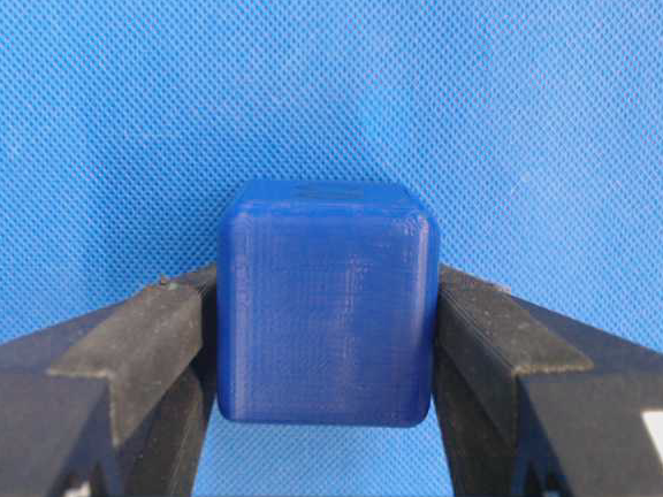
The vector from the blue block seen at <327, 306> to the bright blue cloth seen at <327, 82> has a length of 5.4cm.
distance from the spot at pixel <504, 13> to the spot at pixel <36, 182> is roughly 10.6cm
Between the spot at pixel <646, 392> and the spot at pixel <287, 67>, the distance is 9.7cm.
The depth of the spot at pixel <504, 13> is 15.2cm.
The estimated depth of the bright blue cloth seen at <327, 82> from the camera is 15.4cm.
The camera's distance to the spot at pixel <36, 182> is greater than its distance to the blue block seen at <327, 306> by 3.4cm.
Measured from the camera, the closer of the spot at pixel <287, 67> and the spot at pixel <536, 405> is the spot at pixel <536, 405>.
